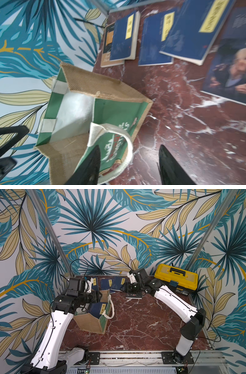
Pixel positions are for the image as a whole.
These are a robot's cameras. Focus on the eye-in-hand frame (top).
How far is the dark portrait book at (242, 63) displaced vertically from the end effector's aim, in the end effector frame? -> 32mm up
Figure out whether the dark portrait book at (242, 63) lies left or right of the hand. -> Right
